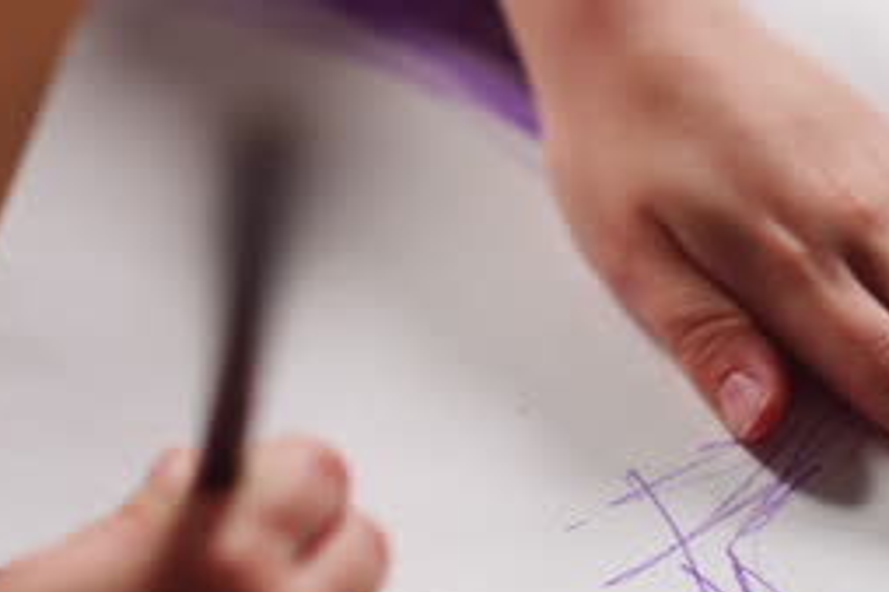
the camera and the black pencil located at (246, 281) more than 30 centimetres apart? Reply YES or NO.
YES.
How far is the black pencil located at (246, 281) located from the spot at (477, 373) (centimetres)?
13.8 centimetres.
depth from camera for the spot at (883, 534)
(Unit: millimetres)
522 millimetres.
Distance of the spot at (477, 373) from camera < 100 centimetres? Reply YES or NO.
YES.
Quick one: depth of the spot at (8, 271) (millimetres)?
558 millimetres.
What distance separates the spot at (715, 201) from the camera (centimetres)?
55.4 centimetres.
